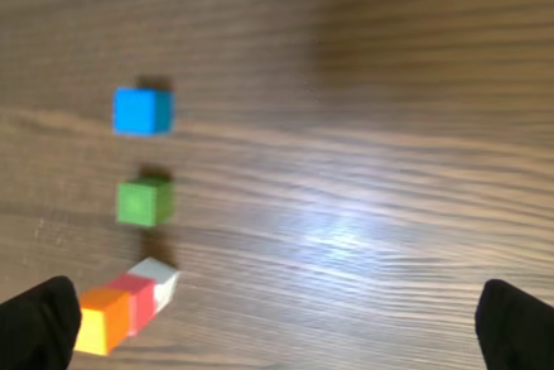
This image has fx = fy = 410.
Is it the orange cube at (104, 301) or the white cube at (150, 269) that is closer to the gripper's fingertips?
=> the orange cube
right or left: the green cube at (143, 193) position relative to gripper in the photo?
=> left
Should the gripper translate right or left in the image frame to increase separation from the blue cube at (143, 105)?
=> right
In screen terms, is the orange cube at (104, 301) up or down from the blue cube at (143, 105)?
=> down
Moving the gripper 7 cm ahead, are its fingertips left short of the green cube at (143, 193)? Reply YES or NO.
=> YES
